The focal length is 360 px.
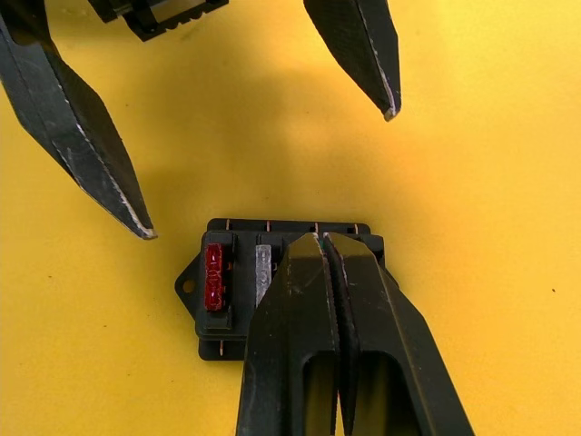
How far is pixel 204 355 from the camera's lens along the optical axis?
4.88 inches

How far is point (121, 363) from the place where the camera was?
0.410 ft

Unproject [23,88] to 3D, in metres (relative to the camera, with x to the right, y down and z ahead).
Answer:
(-0.064, -0.031, 0.084)

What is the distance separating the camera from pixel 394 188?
146mm

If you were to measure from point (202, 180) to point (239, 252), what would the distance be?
0.04 metres

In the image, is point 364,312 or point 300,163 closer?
point 364,312

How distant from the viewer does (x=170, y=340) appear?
0.420 feet

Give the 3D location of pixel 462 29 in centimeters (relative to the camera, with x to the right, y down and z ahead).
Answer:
(8.2, -8.9, 16.6)

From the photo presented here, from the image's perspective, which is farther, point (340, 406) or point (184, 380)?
point (184, 380)

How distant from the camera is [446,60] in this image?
0.16 m

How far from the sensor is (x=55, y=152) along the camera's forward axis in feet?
0.28

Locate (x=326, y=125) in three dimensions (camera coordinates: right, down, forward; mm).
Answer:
(16, -39, 155)

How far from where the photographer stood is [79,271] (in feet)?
0.44

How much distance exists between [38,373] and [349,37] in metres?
0.15

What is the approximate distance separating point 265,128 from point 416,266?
0.277 ft

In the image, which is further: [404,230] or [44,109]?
[404,230]

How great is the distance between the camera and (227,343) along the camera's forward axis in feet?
0.41

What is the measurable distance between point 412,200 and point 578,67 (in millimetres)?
103

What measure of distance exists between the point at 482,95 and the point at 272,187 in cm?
10.3

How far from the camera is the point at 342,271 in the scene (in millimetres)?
74

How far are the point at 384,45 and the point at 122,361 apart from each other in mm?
133
